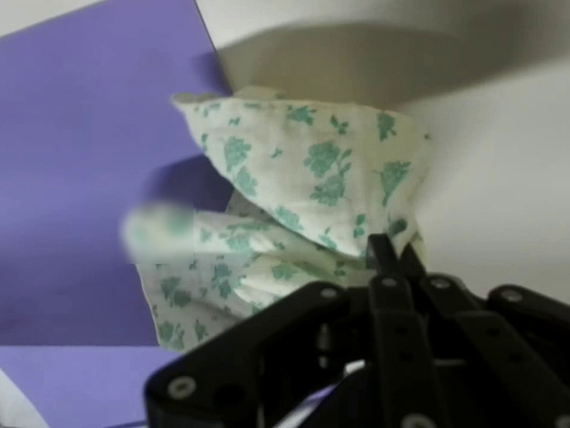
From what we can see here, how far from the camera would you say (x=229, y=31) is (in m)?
0.234

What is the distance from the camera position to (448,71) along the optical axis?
238 mm

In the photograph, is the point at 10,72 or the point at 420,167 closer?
the point at 420,167

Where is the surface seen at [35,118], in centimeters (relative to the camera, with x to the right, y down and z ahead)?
(-14.4, -5.5, 26.2)

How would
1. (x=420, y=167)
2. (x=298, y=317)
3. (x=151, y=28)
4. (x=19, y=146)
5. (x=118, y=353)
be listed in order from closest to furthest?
1. (x=298, y=317)
2. (x=420, y=167)
3. (x=151, y=28)
4. (x=19, y=146)
5. (x=118, y=353)

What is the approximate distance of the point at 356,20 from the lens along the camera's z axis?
8.98 inches

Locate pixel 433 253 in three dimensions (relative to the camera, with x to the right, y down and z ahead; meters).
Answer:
(0.102, 0.027, 0.295)

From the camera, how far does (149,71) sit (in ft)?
0.808

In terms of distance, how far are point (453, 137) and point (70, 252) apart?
0.262 metres

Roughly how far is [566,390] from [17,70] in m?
0.286

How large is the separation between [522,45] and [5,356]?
0.420 metres

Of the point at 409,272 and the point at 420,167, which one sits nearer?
the point at 409,272

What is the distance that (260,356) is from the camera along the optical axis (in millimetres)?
95

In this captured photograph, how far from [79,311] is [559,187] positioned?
34.2 centimetres

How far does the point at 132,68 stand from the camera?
24.6cm

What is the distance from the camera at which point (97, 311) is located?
12.92 inches

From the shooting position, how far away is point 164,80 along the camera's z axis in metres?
0.248

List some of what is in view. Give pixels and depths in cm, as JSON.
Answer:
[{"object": "counter", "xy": [553, 179], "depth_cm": 26.6}]
